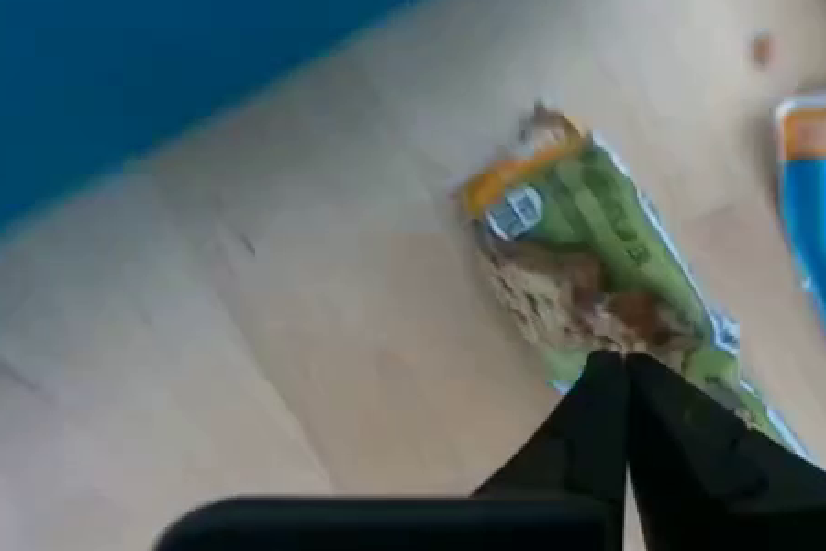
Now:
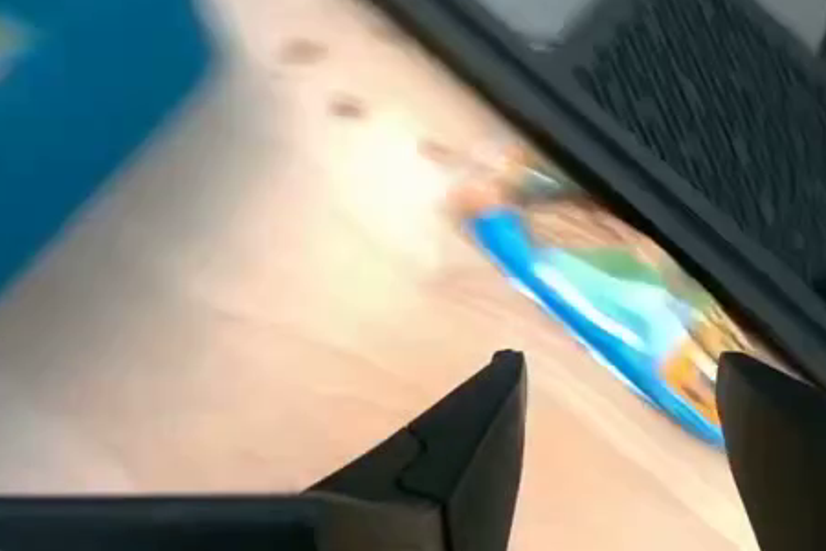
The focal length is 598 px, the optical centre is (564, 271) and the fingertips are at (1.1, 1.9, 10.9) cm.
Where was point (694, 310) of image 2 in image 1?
out of view
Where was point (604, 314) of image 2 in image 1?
out of view
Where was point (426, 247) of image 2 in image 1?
[709, 170]
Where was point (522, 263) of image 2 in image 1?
out of view
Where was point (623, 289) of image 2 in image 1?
out of view
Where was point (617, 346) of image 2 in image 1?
out of view
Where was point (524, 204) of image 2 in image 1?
out of view
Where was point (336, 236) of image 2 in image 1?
[610, 132]
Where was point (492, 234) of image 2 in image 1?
[817, 187]
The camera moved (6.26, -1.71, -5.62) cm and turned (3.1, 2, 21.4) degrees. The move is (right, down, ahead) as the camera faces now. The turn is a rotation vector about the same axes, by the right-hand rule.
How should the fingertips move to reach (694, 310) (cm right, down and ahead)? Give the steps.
Match in image 1: out of view, so can't triangulate
Depth ≈ 19.3 cm
Right of the camera = (x − centre x) × depth / focal length = (694 − 564) × 19.3 / 598 = 4.2 cm
Down from the camera = (y − centre y) × depth / focal length = (310 − 271) × 19.3 / 598 = 1.3 cm
From the fingertips = (right, down, depth) − fingertips = (4.2, 1.3, 19.3) − (1.1, 1.9, 10.9) = (3.1, -0.6, 8.4) cm
Would the fingertips close on that exact spot? no
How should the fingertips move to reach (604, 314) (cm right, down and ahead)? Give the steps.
Match in image 1: out of view, so can't triangulate
Depth ≈ 18.9 cm
Right of the camera = (x − centre x) × depth / focal length = (604 − 564) × 18.9 / 598 = 1.3 cm
Down from the camera = (y − centre y) × depth / focal length = (314 − 271) × 18.9 / 598 = 1.4 cm
From the fingertips = (right, down, depth) − fingertips = (1.3, 1.4, 18.9) − (1.1, 1.9, 10.9) = (0.2, -0.5, 8.0) cm
Would the fingertips close on that exact spot? no
